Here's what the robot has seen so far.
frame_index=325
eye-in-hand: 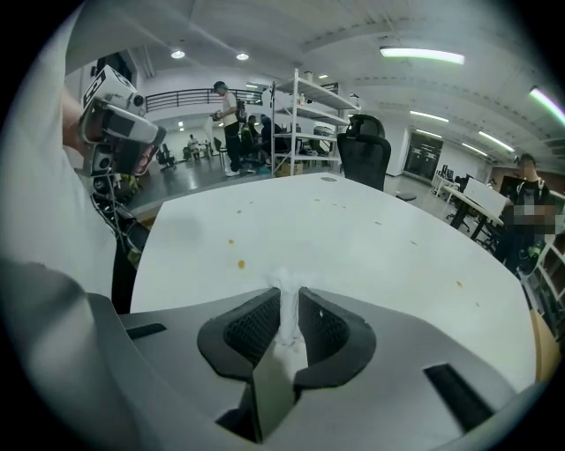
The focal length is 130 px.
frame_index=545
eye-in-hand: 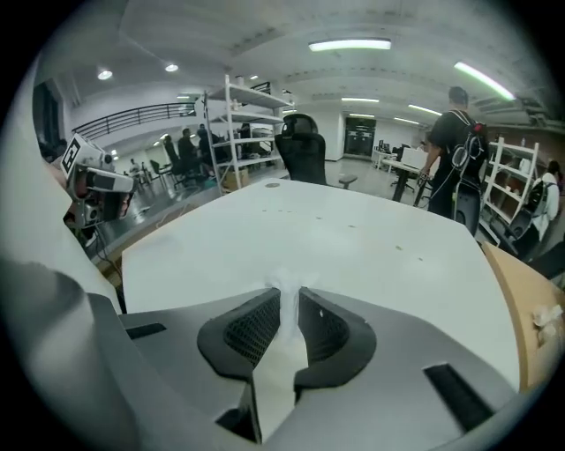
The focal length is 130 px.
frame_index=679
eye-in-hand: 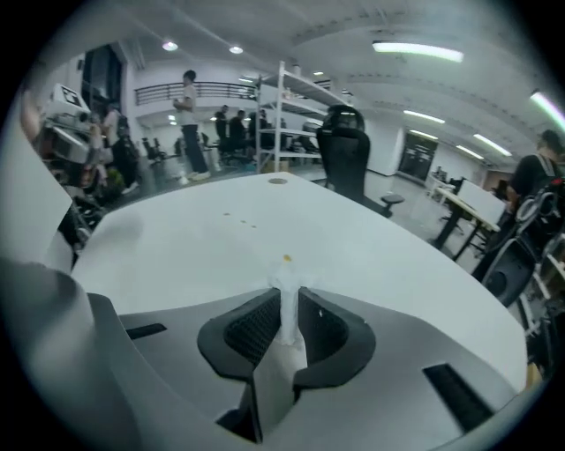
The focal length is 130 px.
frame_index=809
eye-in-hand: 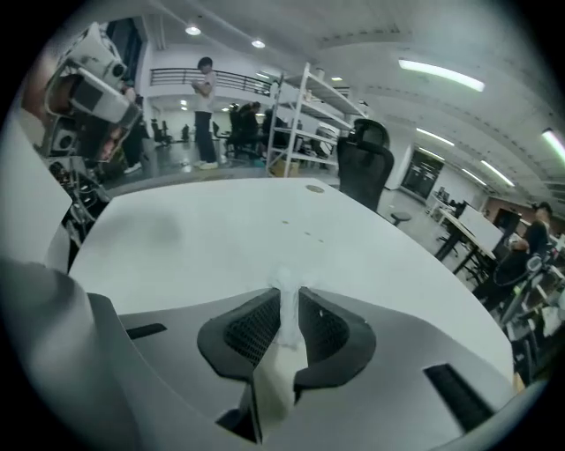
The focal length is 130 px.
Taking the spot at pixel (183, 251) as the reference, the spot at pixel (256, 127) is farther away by 253 centimeters.
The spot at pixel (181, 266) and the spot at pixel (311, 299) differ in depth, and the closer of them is the spot at pixel (311, 299).
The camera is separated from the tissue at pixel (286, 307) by 11 centimeters.
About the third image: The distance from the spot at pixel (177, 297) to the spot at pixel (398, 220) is 267 centimeters.
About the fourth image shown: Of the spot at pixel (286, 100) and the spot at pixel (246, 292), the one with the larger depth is the spot at pixel (286, 100).
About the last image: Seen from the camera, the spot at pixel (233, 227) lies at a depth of 18 centimeters.
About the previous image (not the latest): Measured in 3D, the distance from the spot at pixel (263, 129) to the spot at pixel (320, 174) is 169 centimeters.
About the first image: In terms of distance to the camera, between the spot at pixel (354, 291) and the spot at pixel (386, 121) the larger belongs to the spot at pixel (386, 121).
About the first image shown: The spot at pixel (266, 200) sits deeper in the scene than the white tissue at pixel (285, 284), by 16 centimeters.
